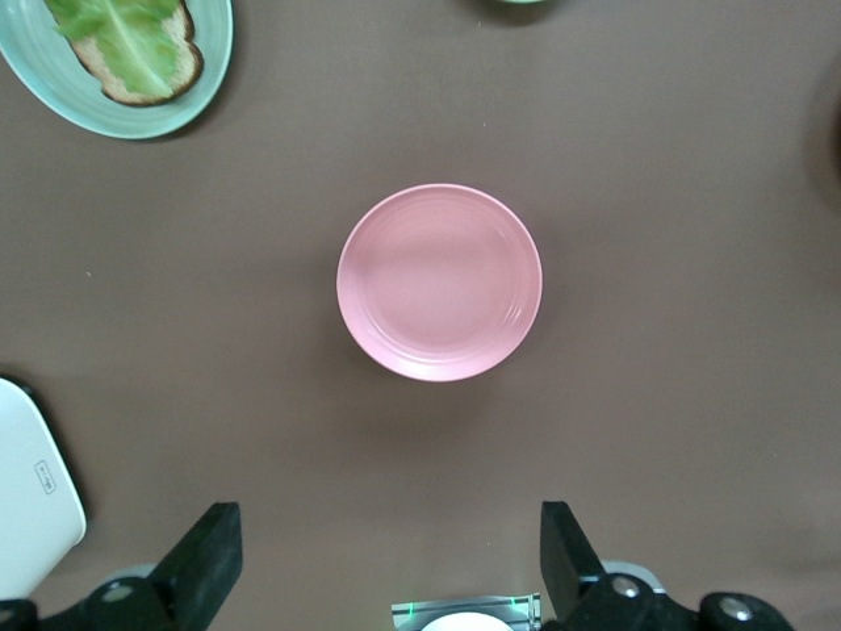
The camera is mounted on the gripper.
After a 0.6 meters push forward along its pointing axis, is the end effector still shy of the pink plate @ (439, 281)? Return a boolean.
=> False
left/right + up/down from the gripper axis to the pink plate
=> Right by 0.025 meters and up by 0.071 meters.
